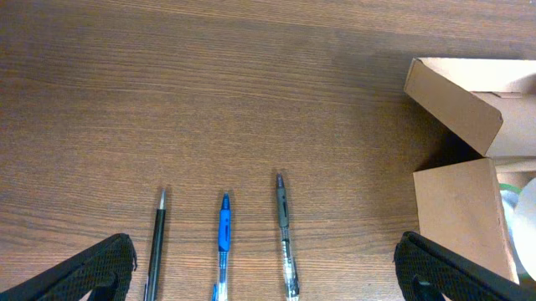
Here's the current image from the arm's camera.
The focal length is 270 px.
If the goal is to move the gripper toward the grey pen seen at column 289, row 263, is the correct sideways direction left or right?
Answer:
Right
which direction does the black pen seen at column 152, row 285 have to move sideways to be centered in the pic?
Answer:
Right
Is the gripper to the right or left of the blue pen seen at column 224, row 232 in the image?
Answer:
Right
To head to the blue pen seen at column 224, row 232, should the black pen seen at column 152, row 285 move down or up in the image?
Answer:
Up
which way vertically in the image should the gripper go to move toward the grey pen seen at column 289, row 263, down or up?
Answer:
Down
